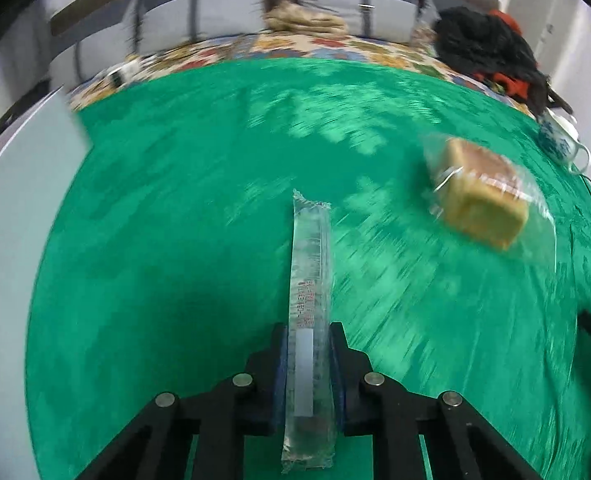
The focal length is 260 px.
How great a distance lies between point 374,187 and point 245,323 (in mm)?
132

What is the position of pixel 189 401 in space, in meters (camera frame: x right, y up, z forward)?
(-0.033, -0.048, 0.062)

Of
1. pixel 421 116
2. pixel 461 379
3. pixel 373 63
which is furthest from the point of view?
pixel 373 63

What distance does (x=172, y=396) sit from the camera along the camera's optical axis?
59 millimetres

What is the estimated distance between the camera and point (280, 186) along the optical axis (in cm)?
18.0

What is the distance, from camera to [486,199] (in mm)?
127

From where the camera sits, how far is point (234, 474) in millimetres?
36

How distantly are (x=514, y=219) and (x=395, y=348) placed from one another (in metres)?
0.12

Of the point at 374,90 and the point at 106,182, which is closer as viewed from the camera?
the point at 106,182

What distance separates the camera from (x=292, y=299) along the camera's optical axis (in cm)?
12.8

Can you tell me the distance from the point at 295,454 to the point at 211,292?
0.09 meters

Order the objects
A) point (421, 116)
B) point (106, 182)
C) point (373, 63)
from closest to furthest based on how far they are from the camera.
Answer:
point (106, 182) < point (421, 116) < point (373, 63)

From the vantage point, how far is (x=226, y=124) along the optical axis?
0.23 meters

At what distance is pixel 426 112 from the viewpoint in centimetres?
26.6

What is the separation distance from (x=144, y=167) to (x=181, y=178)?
0.05 meters

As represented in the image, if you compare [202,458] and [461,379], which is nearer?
[202,458]

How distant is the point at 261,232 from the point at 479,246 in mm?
159

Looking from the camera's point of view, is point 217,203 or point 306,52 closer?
point 217,203

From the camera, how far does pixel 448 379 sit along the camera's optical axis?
0.11 meters

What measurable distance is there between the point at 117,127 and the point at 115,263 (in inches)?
8.65

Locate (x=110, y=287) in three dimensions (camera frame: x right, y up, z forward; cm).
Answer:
(-12.3, -2.8, 13.4)

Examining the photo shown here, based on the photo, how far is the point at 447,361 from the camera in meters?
0.11

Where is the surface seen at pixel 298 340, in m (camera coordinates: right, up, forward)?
(0.001, -0.044, 0.106)
